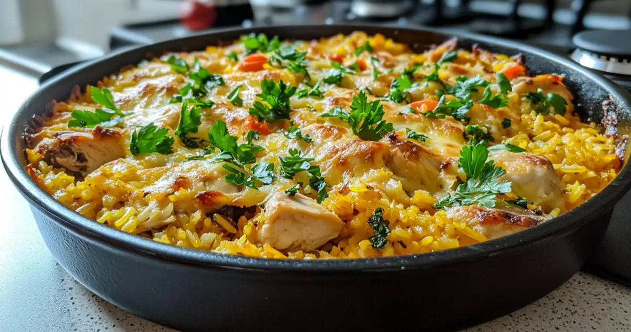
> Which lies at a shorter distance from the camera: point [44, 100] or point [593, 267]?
Point [593, 267].
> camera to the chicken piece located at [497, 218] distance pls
35.4 centimeters, roughly.
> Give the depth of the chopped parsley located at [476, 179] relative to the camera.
Looks like 38.5 centimeters.
